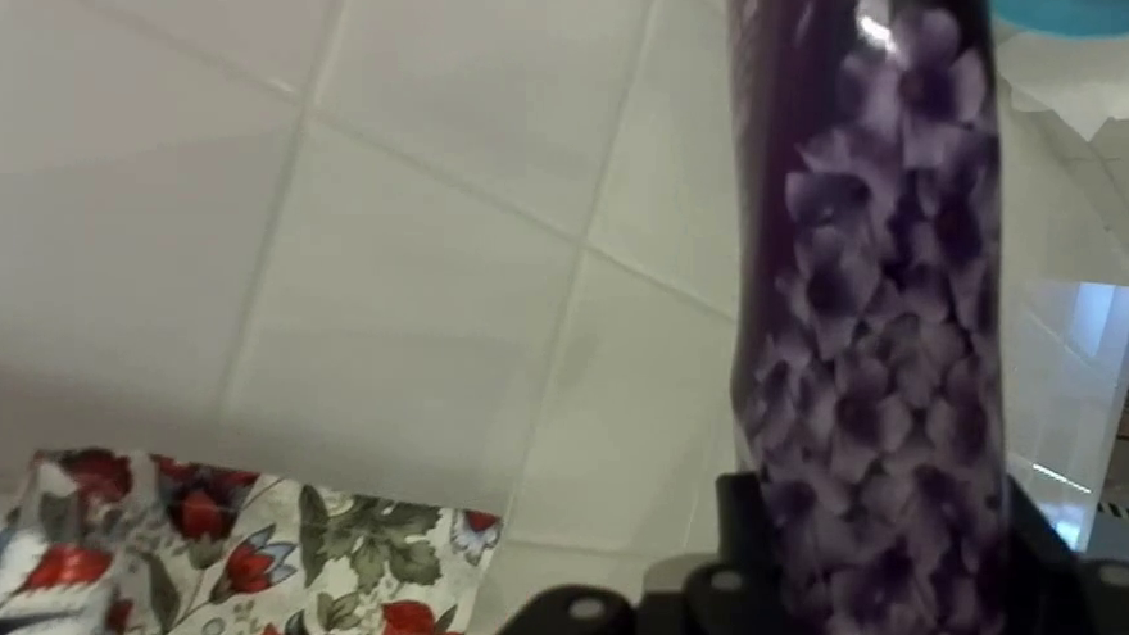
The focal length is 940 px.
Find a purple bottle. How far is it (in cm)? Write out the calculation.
Position in the image: (864, 388)
Edges: (740, 315), (996, 310)
Apparent size = √((996 − 740)² + (315 − 310)²) = 256 px
Physical size ≈ 3.8 cm
Distance from the camera = focal length × physical size ÷ apparent size = 940 × 3.8 ÷ 256 = 14.0 cm
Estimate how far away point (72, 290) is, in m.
0.225
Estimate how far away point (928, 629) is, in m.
0.140
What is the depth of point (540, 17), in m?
0.314
